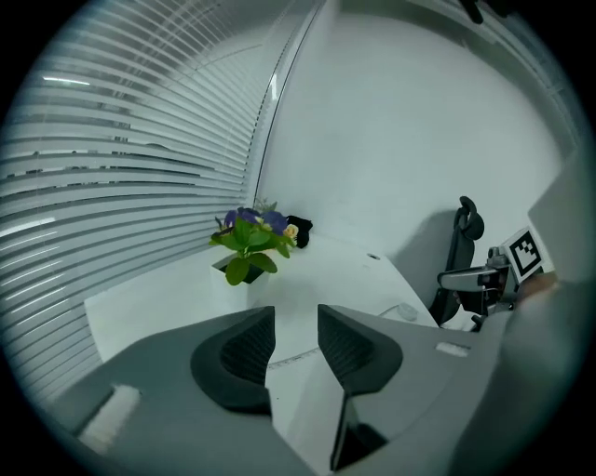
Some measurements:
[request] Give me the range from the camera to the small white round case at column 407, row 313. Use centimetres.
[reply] 24 centimetres
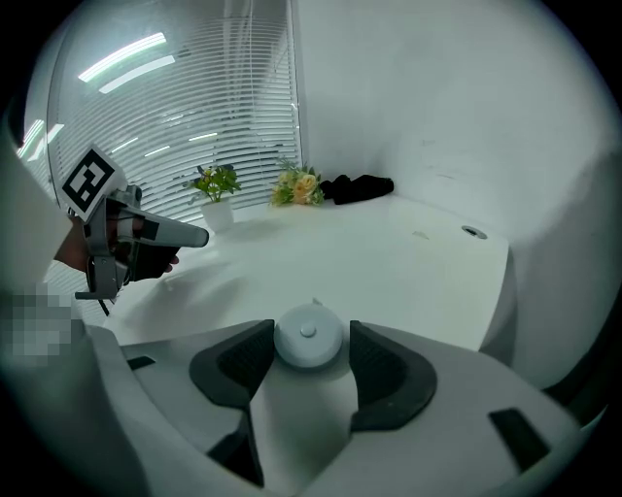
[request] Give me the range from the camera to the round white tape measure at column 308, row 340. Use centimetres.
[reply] 8 centimetres
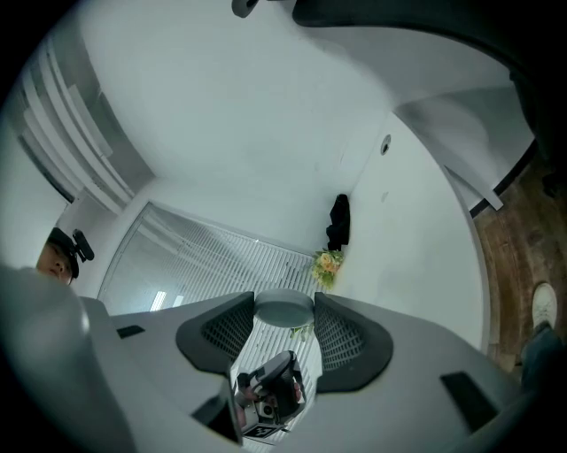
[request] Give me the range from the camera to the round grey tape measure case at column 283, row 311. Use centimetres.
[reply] 10 centimetres
